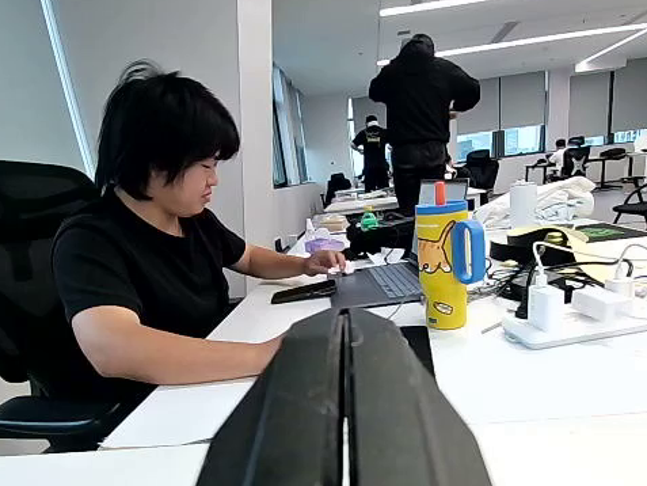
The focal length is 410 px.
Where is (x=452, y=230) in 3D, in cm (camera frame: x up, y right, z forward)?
(1.9, 19.7, 62.5)

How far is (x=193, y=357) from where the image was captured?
577mm

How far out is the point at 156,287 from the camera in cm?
77.4

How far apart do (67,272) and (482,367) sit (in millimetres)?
642

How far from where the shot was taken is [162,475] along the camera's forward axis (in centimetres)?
38.5

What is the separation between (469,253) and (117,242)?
23.55 inches

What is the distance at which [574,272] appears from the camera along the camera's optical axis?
827 mm

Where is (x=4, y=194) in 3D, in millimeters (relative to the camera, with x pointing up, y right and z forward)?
(104, -716, 975)

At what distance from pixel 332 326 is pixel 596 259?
97.5cm

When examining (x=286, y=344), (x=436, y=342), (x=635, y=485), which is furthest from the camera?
(x=436, y=342)

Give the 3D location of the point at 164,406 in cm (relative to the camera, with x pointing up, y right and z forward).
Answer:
(-21.5, -20.8, 52.6)

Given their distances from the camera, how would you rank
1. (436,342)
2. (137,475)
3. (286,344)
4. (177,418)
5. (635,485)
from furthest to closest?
1. (436,342)
2. (177,418)
3. (137,475)
4. (635,485)
5. (286,344)

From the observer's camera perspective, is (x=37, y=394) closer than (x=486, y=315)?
No

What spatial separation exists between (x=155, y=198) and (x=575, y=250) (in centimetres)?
88.8

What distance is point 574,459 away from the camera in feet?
1.08

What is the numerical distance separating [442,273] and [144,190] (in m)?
0.56

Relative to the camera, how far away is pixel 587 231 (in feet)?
4.08

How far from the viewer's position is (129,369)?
1.888 ft

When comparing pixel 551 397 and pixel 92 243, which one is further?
pixel 92 243

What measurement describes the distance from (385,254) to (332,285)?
0.29 metres

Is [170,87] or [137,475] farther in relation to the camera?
[170,87]

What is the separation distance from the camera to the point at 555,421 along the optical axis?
0.39 metres

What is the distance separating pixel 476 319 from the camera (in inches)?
26.90
